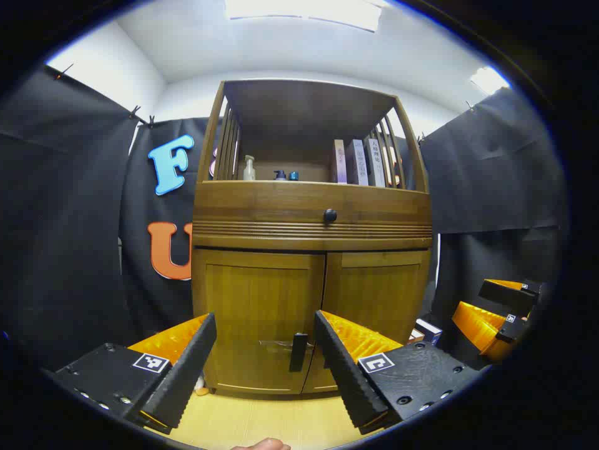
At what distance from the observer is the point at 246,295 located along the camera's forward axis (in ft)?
1.167

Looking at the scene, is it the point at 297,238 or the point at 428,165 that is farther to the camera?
the point at 428,165

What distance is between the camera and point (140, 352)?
0.184ft

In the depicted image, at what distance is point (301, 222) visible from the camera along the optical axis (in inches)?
14.83

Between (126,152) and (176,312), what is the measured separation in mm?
916

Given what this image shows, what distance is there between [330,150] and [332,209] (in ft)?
1.789

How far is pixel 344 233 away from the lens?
386mm

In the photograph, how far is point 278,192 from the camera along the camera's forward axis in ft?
1.238

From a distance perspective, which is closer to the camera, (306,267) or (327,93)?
(306,267)

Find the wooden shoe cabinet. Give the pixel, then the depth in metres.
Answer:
(310, 206), 0.383 metres

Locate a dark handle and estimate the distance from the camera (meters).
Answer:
(299, 352), 0.359 meters

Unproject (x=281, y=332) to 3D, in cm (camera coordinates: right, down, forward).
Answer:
(-3.1, 25.7, 36.6)

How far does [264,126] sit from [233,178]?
276 millimetres

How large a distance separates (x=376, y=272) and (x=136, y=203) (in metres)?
0.984

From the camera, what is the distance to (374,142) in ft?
2.150

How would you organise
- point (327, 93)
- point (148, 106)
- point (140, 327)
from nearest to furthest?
point (327, 93) → point (140, 327) → point (148, 106)

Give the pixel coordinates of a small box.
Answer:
(427, 329)

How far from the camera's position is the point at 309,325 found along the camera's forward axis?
0.375 meters

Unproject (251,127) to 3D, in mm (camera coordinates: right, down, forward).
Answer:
(-176, -441, 687)

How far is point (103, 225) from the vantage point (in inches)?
20.69
